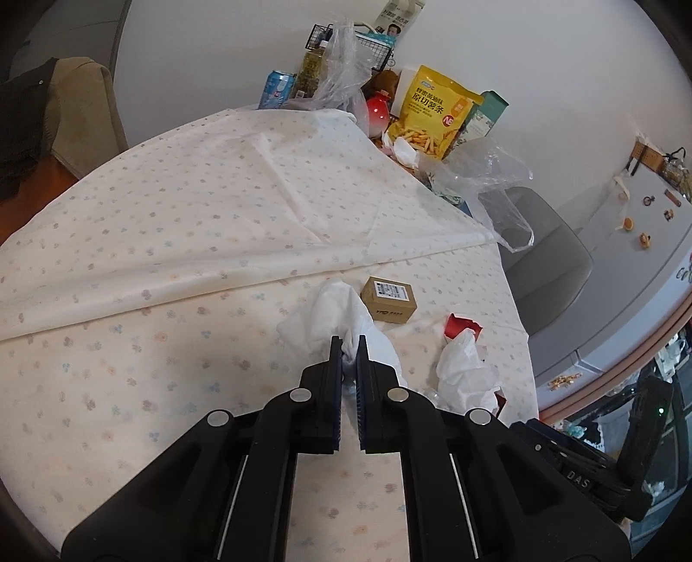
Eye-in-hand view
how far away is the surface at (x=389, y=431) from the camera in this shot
Roughly 6.8 cm
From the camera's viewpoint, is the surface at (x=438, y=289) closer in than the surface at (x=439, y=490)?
No
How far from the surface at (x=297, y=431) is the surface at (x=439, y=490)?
Roughly 4.2 cm
